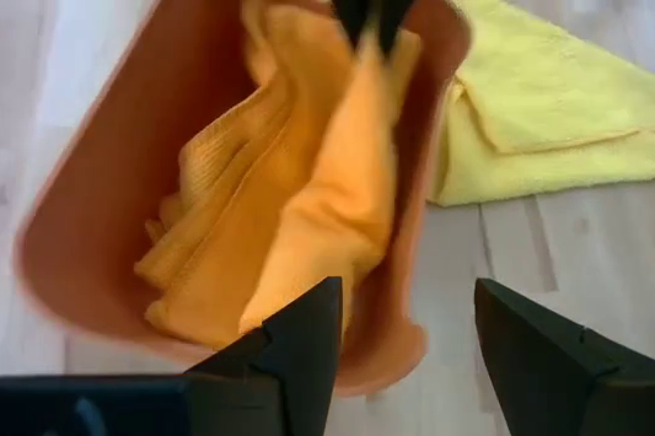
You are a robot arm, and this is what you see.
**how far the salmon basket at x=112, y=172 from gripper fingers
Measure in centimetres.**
14.3

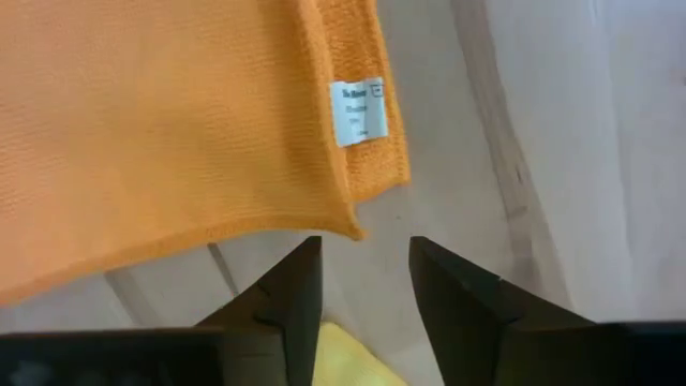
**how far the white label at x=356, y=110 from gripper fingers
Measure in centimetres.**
5.1

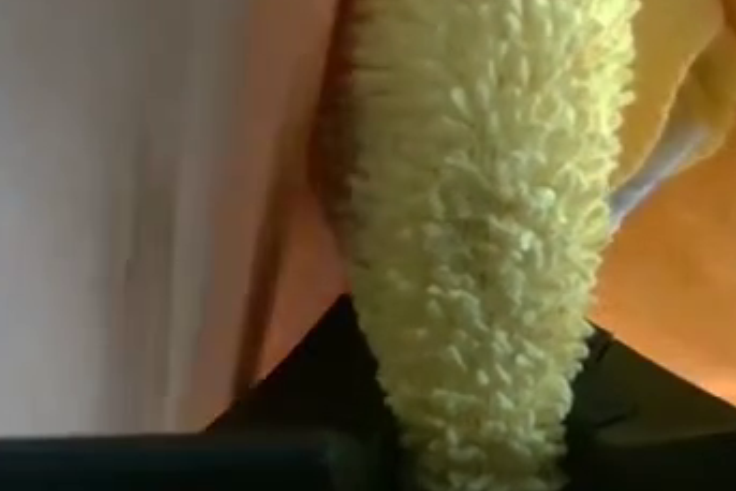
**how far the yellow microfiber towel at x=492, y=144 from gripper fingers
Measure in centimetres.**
4.7

